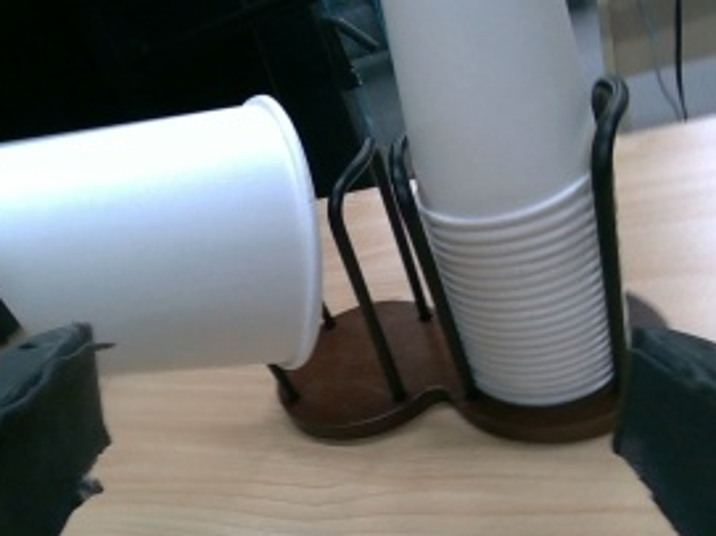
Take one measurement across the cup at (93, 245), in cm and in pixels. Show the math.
Actual size ≈ 5.8 cm
Endpoints: (74, 133), (116, 372)
Apparent size = sqrt((116 - 74)^2 + (372 - 133)^2) = 243 px
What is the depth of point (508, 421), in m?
0.258
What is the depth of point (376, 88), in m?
1.785
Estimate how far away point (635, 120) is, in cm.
142.2
